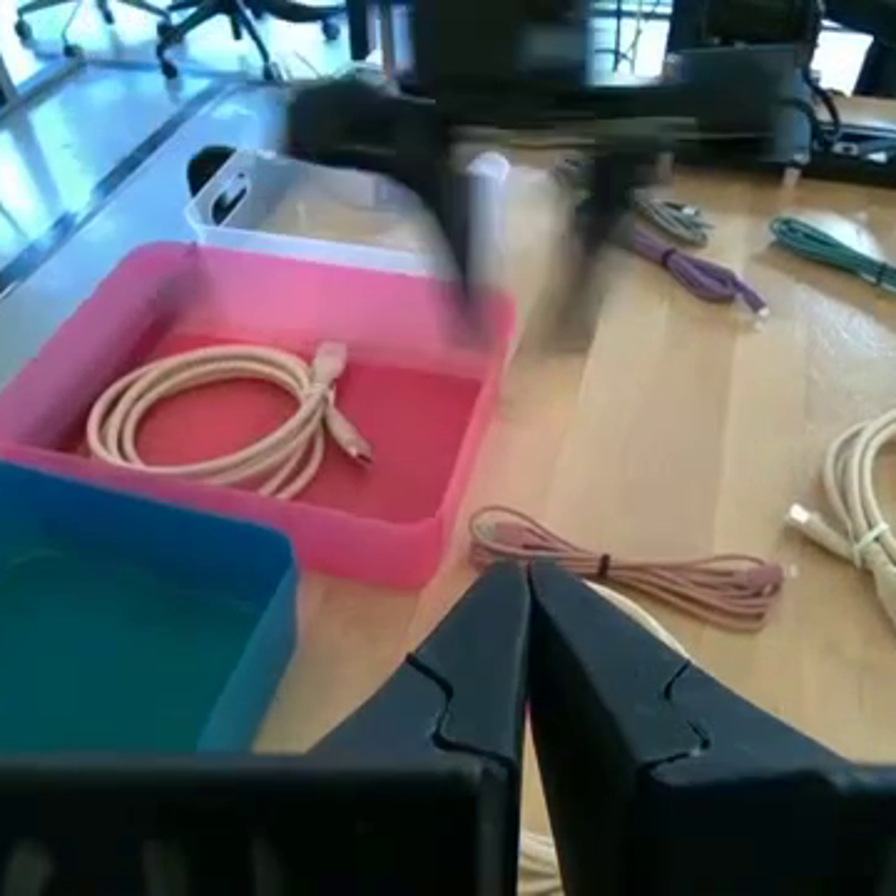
Could you work out how far sideways the hand needs to shift to line up with the teal bin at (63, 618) in centimeters? Return JSON. Positive means right. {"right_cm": -20.5}
how much further does the gripper need to advance to be level with the teal bin
Report lengths in centimeters. Return JSON. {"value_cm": 25.8}
What is the vertical displacement of the teal bin from the gripper axis in the gripper's frame in centimeters? Return JSON. Count up as positive. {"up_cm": -16.2}
